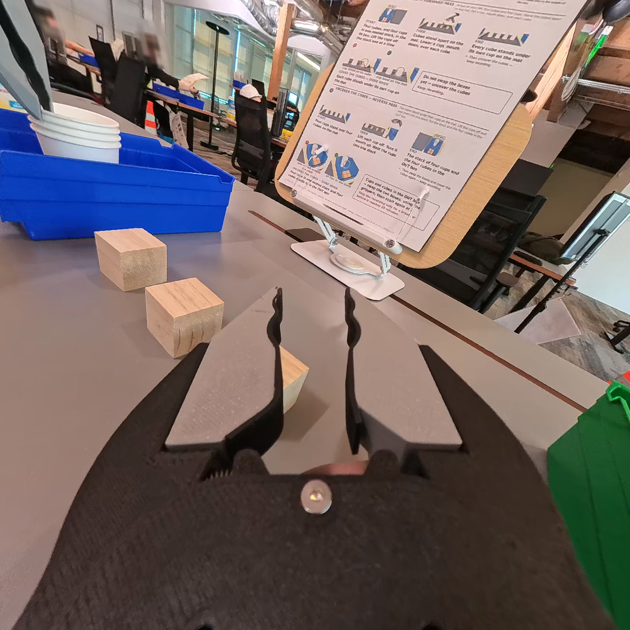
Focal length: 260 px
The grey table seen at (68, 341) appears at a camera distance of 23.2cm.
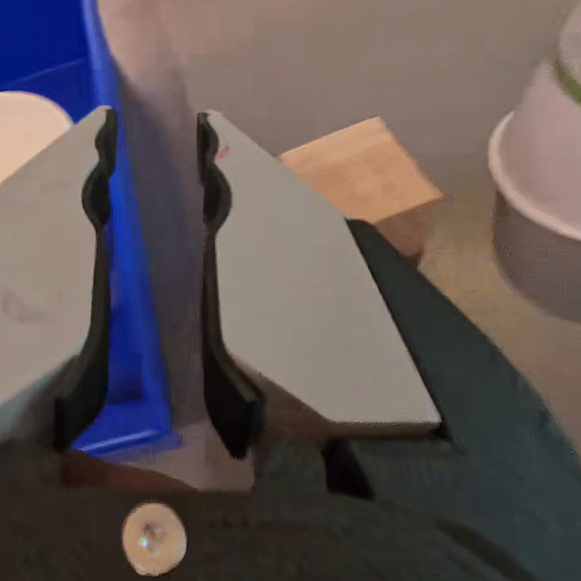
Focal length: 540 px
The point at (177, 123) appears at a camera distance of 32.9cm.
